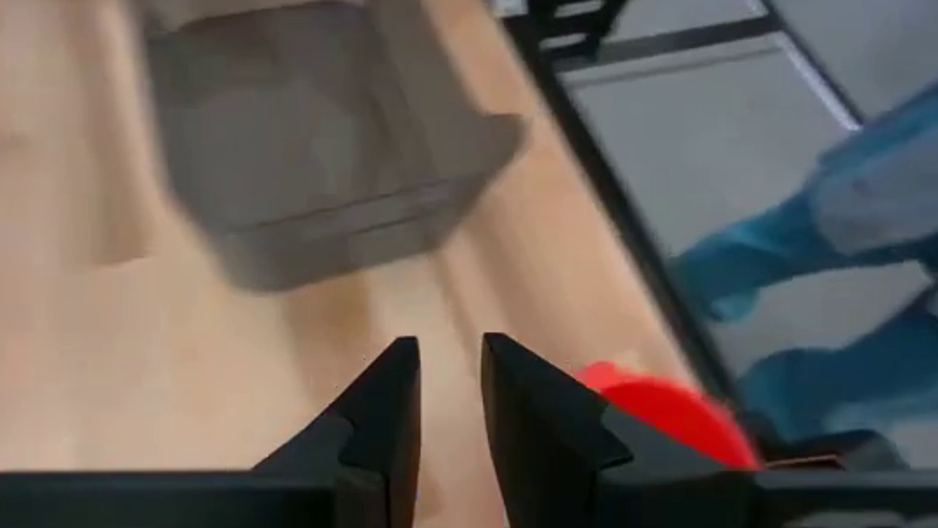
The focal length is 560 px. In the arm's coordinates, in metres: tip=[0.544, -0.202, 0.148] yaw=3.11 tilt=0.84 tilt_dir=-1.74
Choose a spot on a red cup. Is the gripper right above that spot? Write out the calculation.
Red cup: at (660, 402)
Where the gripper would land: (374, 465)
Gap right in the image: about 0.105 m
Gap up in the image: about 0.017 m
Image right, in the arm's axes = (cos(yaw), sin(yaw)) = (cos(3.11), sin(3.11)) = (-1.000, 0.032)
Image up, in the arm's axes = (-sin(yaw), cos(yaw)) = (-0.032, -1.000)
Move = gap right * image right + gap up * image up = 0.105 * (-1.000, 0.032) + 0.017 * (-0.032, -1.000) = (-0.106, -0.014) m
Target = tip + move = (0.544, -0.202) + (-0.106, -0.014) = (0.438, -0.216) m
Distance to move = sqrt((-0.106)^2 + (-0.014)^2) = 0.107 m
Lined up (within 0.02 m)? 0.107 >= 0.02, so no
